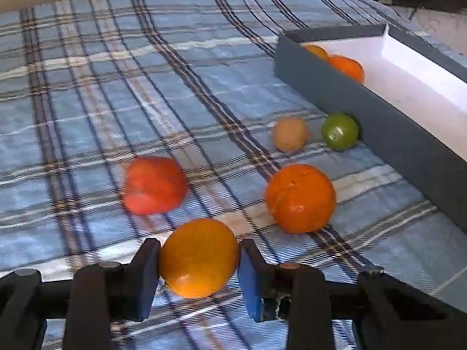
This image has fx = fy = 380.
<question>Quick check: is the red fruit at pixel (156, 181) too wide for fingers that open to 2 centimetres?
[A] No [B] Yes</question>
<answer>B</answer>
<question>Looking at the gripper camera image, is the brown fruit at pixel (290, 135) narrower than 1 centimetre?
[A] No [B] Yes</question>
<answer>A</answer>
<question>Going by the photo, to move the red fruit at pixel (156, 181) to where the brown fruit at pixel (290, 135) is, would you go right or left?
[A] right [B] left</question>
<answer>A</answer>
